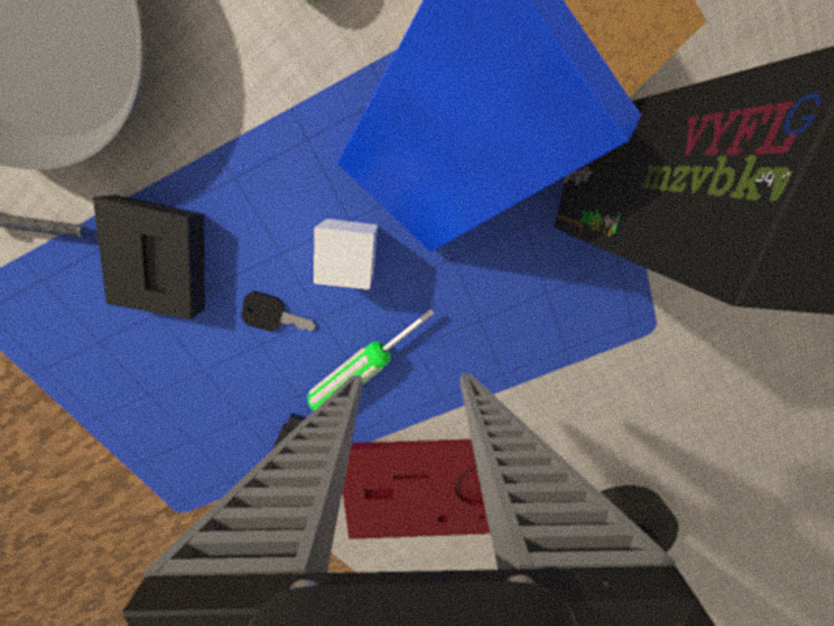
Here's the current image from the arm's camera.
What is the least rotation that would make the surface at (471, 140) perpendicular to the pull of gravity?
~50°
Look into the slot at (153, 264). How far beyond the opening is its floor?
~0.4 centimeters
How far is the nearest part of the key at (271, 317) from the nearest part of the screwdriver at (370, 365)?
~3.1 centimeters
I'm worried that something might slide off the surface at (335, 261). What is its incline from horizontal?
~0°
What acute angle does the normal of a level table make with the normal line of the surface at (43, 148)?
~51°
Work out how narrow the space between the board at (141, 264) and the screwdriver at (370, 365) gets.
~8.7 centimeters
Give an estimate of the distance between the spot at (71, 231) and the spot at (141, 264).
~4.3 centimeters
